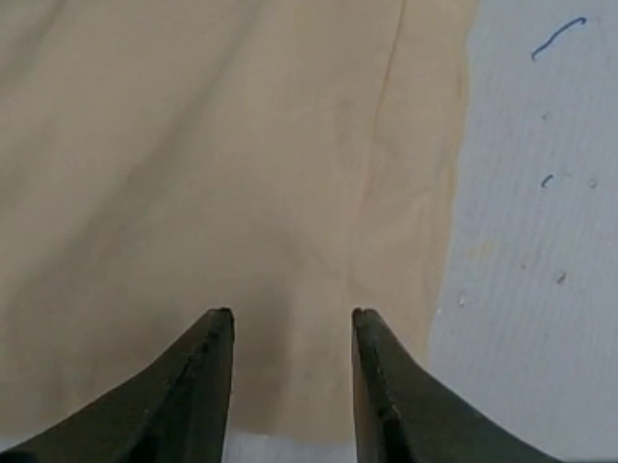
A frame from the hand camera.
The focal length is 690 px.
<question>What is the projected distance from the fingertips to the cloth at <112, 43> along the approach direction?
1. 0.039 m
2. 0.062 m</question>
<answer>2. 0.062 m</answer>
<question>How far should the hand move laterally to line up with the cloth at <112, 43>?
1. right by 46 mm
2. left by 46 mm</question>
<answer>2. left by 46 mm</answer>
